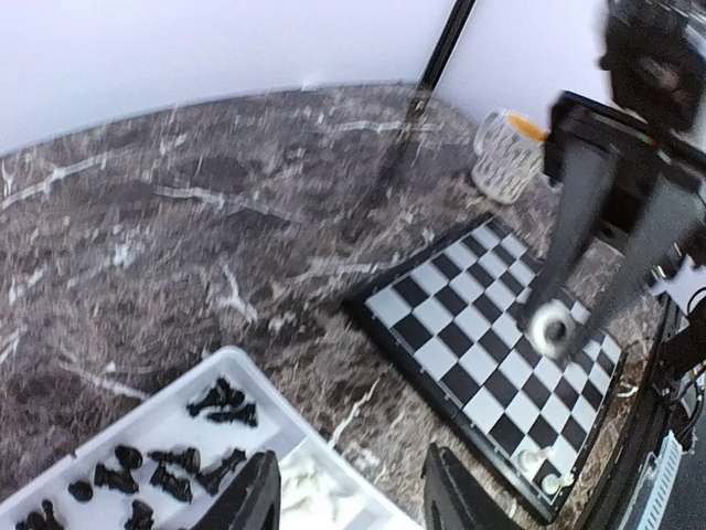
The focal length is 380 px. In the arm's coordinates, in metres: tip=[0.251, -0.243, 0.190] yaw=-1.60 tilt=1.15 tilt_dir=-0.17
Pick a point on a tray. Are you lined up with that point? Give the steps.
Tray: pixel (160, 424)
Going straight down, the gripper lands at: (275, 509)
Error right in the image ~ -0.087 m
Error up in the image ~ 0.048 m
Image right, in the arm's axes = (cos(yaw), sin(yaw)) = (cos(-1.60), sin(-1.60)) = (-0.029, -1.000)
Image up, in the arm's axes = (-sin(yaw), cos(yaw)) = (1.000, -0.029)
Move = error right * image right + error up * image up = -0.087 * (-0.029, -1.000) + 0.048 * (1.000, -0.029) = (0.051, 0.086) m
Target = tip + move = (0.251, -0.243) + (0.051, 0.086) = (0.302, -0.157) m
Length of the move = sqrt(0.051**2 + 0.086**2) = 0.100 m
Lined up (within 0.02 m)? 0.100 >= 0.02, so no
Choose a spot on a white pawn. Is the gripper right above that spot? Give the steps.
White pawn: pixel (553, 483)
Going straight down, the gripper lands at: (275, 509)
Error right in the image ~ 0.236 m
Error up in the image ~ 0.007 m
Image right, in the arm's axes = (cos(yaw), sin(yaw)) = (cos(-1.60), sin(-1.60)) = (-0.029, -1.000)
Image up, in the arm's axes = (-sin(yaw), cos(yaw)) = (1.000, -0.029)
Move = error right * image right + error up * image up = 0.236 * (-0.029, -1.000) + 0.007 * (1.000, -0.029) = (0.000, -0.236) m
Target = tip + move = (0.251, -0.243) + (0.000, -0.236) = (0.251, -0.479) m
Length of the move = sqrt(0.000**2 + (-0.236)**2) = 0.236 m
Lined up (within 0.02 m)? 0.236 >= 0.02, so no
